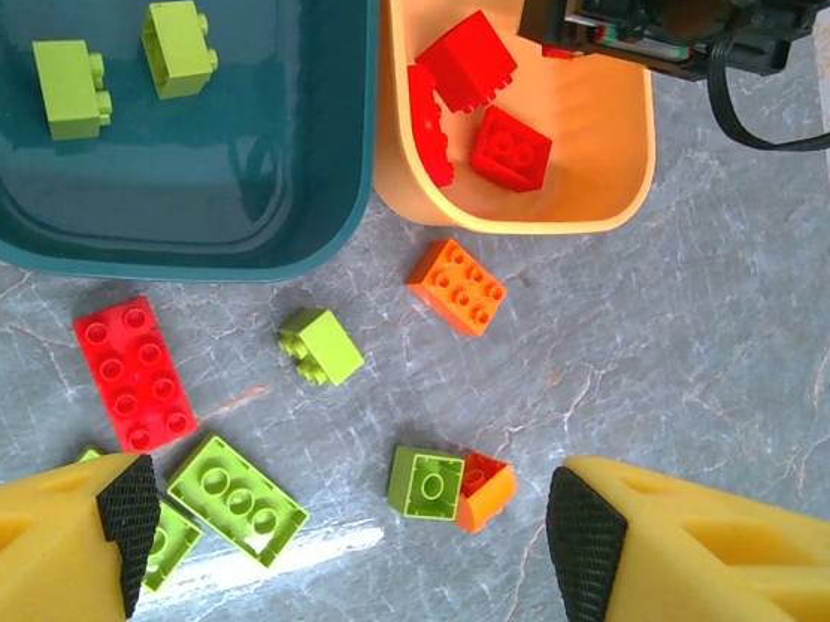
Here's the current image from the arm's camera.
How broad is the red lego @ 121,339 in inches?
1.2 in

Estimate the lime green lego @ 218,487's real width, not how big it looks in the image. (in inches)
1.3 in

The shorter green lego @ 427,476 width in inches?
1.5 in

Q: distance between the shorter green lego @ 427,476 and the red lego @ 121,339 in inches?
6.6 in

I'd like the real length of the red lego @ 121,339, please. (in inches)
2.5 in

